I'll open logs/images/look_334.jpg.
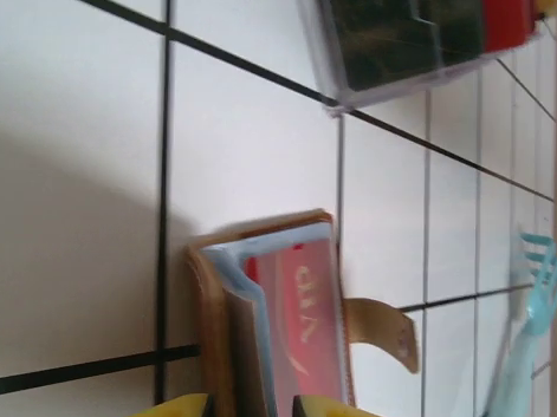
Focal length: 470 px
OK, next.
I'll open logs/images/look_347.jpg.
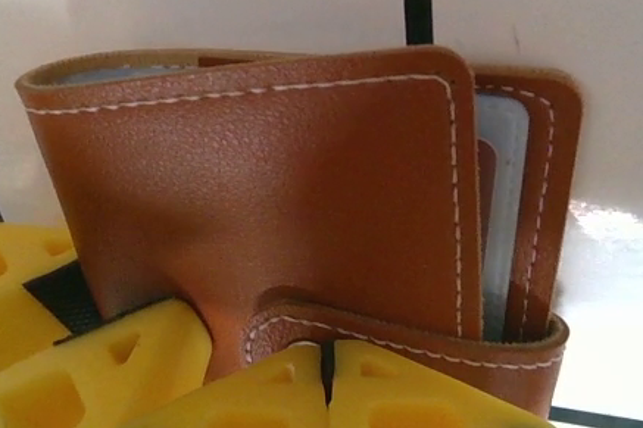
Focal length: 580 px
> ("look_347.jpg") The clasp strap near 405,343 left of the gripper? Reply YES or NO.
NO.
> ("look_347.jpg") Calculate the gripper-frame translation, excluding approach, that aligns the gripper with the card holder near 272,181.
Left by 0.008 m; up by 0.034 m.
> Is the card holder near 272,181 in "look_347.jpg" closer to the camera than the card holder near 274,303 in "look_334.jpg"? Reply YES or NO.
YES.
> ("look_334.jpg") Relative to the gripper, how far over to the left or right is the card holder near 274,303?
Right by 0.008 m.
